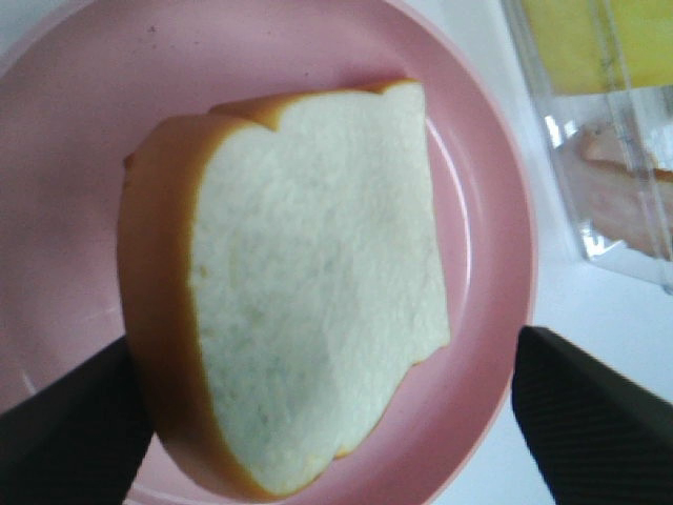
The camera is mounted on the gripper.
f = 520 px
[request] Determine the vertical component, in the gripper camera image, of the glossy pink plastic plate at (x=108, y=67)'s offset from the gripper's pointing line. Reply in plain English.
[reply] Move 62 mm up.
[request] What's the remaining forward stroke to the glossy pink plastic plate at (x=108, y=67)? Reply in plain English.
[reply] Roughly 65 mm ahead of the tips.
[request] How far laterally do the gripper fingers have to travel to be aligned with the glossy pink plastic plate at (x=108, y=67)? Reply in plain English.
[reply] About 67 mm left, I think.
